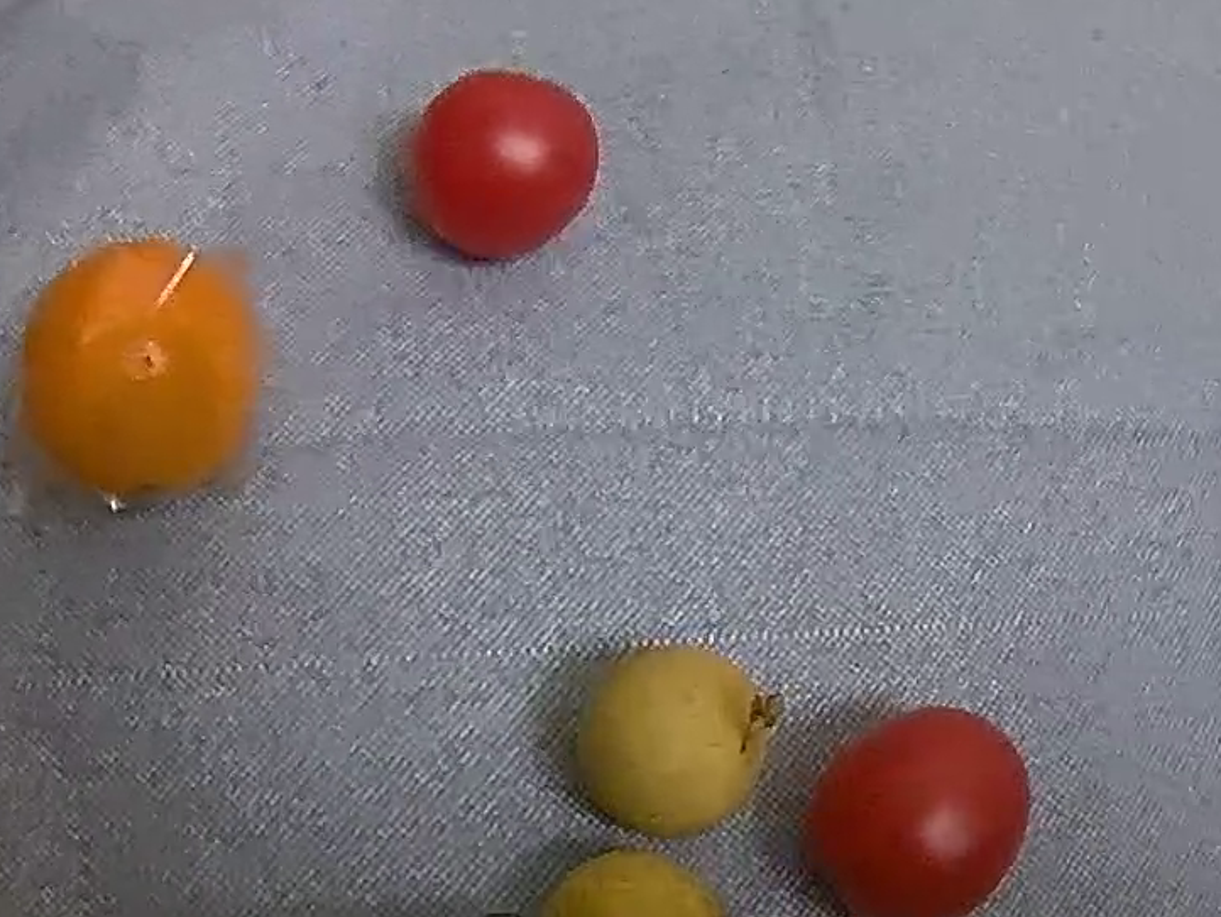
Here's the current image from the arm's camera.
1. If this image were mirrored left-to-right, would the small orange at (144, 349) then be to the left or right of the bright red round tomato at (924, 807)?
right
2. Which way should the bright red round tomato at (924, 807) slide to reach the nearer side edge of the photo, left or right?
right
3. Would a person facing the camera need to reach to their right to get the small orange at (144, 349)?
yes
